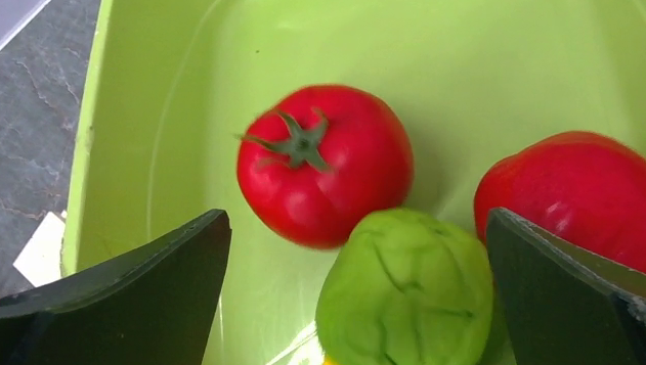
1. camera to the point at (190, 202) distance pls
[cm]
~26.7 centimeters
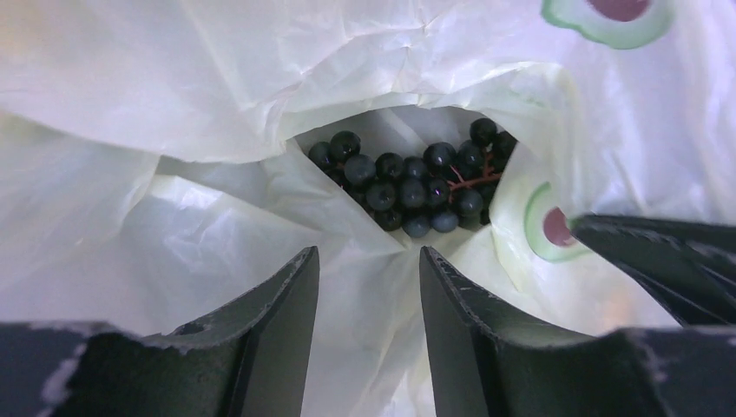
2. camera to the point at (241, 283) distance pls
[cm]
~20.3 centimeters
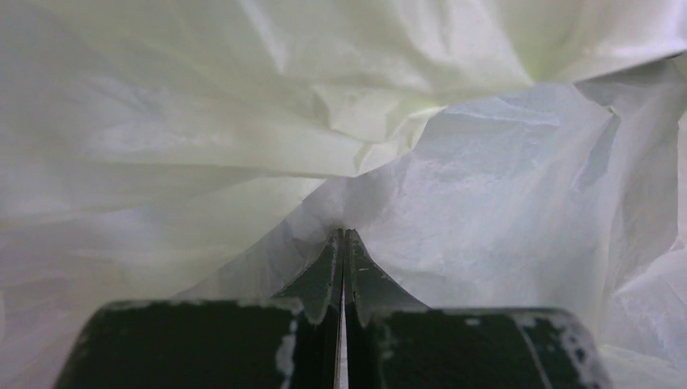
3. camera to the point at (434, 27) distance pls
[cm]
~15.5 centimeters
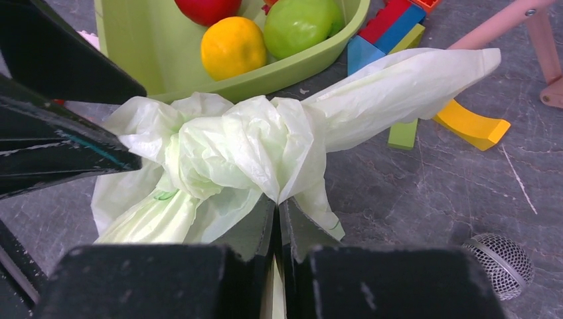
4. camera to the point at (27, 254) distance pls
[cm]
~34.3 centimeters
